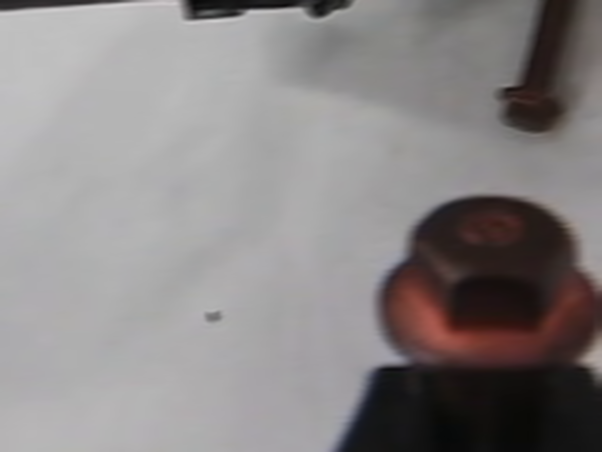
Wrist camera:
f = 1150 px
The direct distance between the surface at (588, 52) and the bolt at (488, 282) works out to 271 mm.
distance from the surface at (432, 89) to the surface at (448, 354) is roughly 294 mm
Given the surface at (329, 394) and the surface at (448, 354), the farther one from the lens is the surface at (329, 394).
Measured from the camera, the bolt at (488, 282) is 95 mm away.
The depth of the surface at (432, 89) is 384 mm.
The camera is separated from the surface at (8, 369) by 482 mm.
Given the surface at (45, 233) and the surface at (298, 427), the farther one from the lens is the surface at (45, 233).
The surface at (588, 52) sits 349 mm from the camera.
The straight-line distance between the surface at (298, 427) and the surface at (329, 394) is 15 mm.
